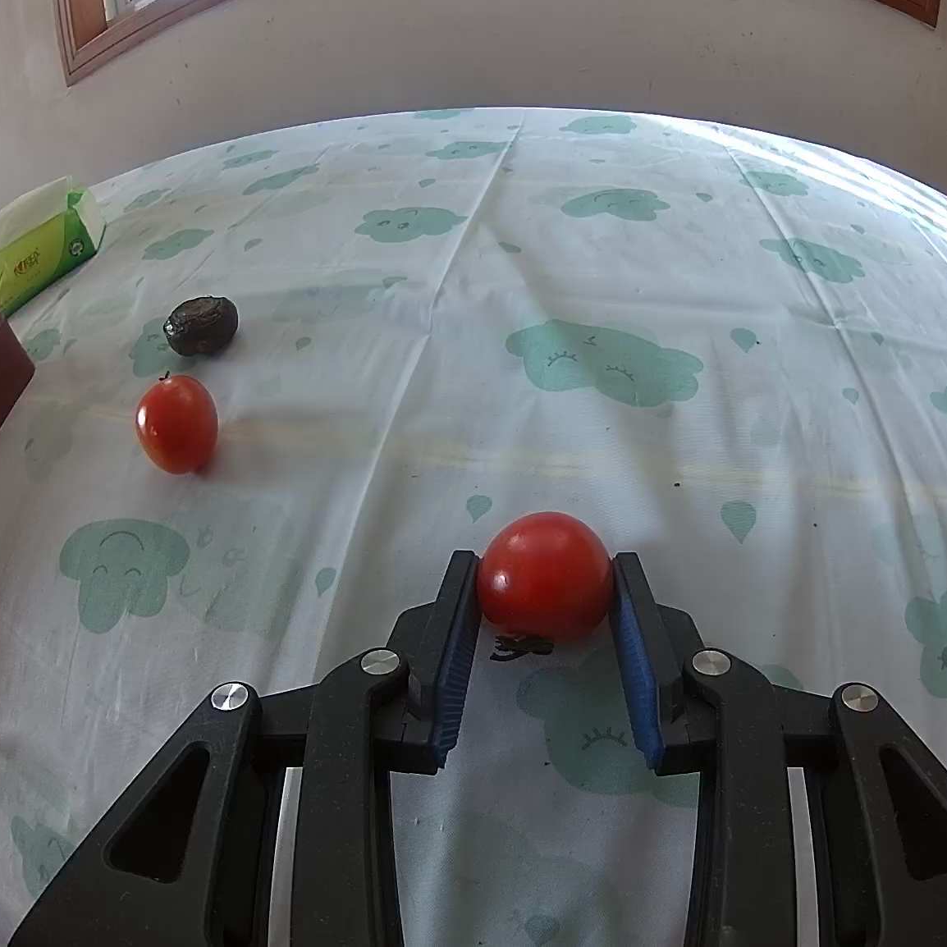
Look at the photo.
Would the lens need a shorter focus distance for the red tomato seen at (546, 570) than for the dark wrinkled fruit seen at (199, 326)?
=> Yes.
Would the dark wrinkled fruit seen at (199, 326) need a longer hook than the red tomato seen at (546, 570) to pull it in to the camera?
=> Yes.
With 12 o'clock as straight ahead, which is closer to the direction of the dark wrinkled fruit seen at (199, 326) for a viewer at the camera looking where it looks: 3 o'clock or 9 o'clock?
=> 9 o'clock.
